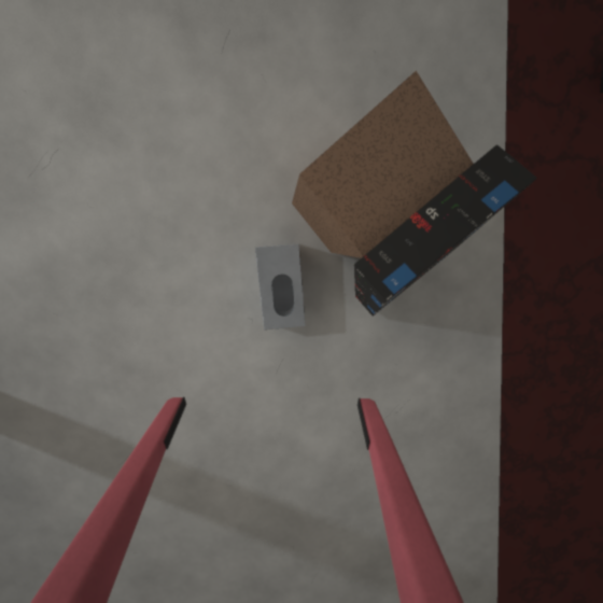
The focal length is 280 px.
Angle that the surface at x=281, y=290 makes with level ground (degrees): 0
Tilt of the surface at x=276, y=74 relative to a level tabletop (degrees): 0
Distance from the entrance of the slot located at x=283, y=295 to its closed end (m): 0.019
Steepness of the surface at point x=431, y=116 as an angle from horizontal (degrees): 0
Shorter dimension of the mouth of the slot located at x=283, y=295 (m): 0.019
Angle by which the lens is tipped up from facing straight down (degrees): 12
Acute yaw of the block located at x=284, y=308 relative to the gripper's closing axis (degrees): 85
